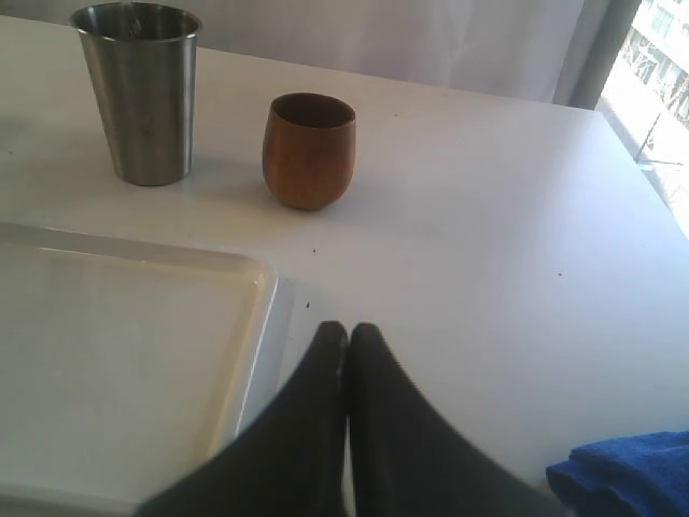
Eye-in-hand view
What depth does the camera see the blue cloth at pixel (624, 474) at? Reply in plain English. It's roughly 24.1 cm from the lens.
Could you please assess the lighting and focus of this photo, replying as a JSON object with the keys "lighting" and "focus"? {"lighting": "bright, daylight-like", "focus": "mostly sharp, with the dark shape at the bottom edge blurred"}
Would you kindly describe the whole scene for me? A metal cup and a brown wooden cup stand towards the back of a pale table, with a shallow, light-coloured tray at the left. Part of a blue cloth shows at the lower right, and the dark fingers of a gripper reach in from the bottom edge.
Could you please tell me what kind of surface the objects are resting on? A pale, off-white tabletop.
